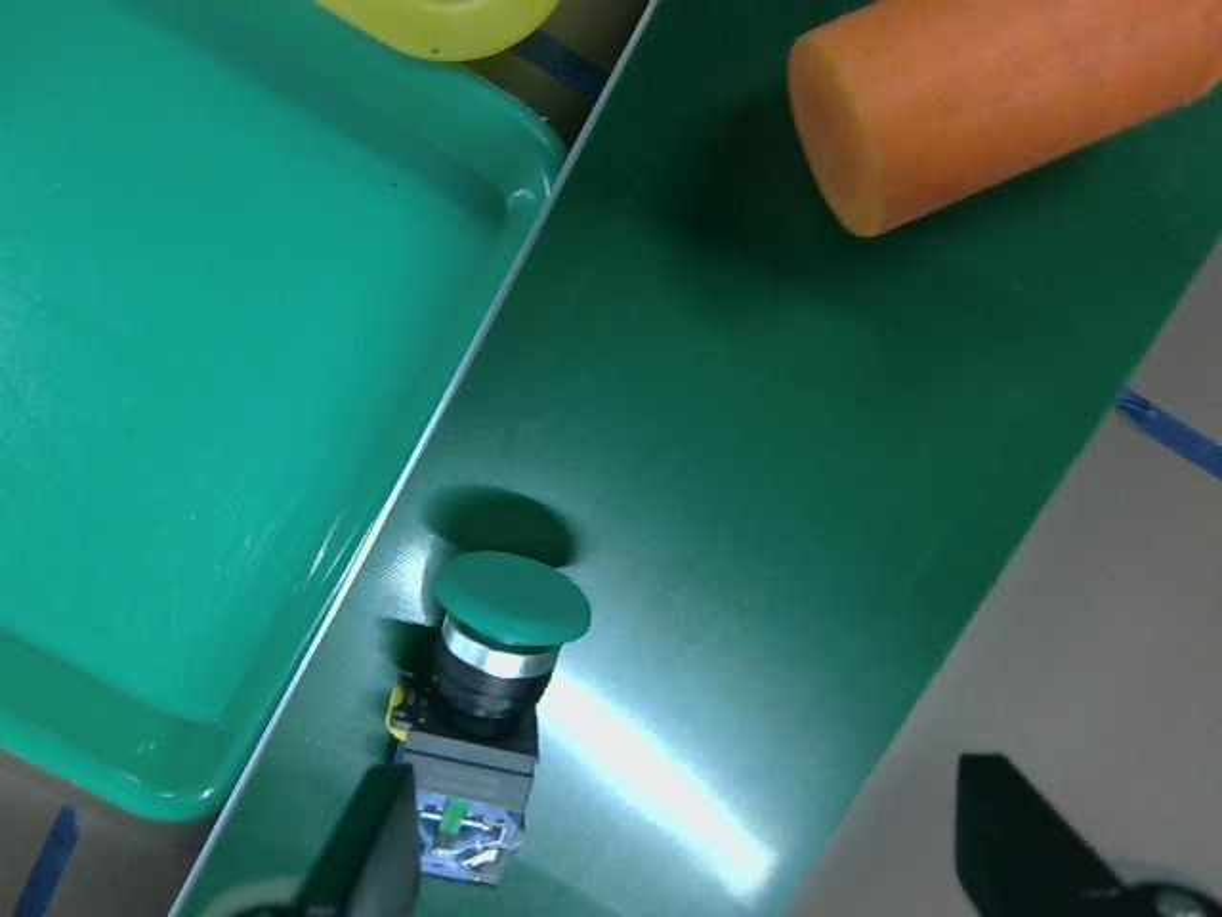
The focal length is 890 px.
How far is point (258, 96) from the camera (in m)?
0.264
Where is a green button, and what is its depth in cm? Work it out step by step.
Pixel: (506, 597)
Edge pixels: (437, 575), (589, 626)
Size in pixels = √((589 - 437)² + (626 - 575)²) = 160 px
Real size ≈ 3.9 cm
Distance = focal length · real size / size in pixels = 890 · 3.9 / 160 = 21.7 cm
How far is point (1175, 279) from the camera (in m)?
0.222
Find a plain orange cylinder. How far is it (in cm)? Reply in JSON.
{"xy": [927, 100], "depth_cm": 16.9}
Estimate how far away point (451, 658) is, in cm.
21.4
